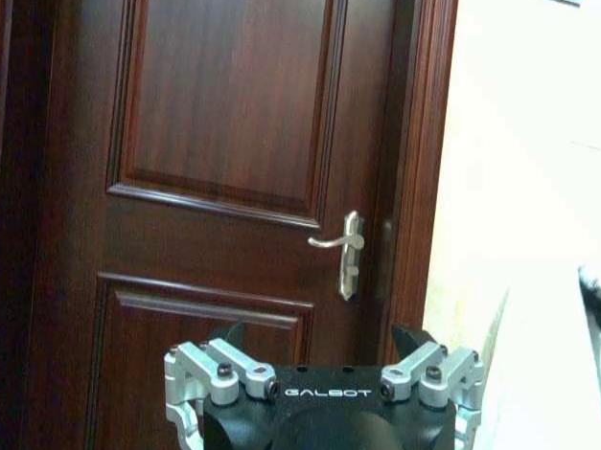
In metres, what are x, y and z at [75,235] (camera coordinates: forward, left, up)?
(0.625, 0.448, -0.015)

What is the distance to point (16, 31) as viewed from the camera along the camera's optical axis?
0.52 meters

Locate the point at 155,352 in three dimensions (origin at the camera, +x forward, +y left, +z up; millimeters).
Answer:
(643, 296, -196)

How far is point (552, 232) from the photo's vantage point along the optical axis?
2.107ft

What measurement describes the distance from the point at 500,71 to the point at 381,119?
23.8 cm

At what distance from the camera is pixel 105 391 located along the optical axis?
63.6 cm

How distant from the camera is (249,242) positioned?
65.9 centimetres

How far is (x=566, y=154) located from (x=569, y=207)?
8.2 cm

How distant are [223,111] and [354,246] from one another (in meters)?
0.35

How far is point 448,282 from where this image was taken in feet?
2.04

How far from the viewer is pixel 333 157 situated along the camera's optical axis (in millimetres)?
679

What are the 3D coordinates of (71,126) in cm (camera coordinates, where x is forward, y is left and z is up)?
(62.0, 45.2, 14.5)

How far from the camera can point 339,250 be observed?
681 mm

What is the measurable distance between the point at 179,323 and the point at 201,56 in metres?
0.41

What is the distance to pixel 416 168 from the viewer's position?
590 mm

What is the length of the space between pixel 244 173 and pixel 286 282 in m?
0.19

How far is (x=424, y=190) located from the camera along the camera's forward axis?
59.0cm

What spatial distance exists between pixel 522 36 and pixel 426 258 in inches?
15.55
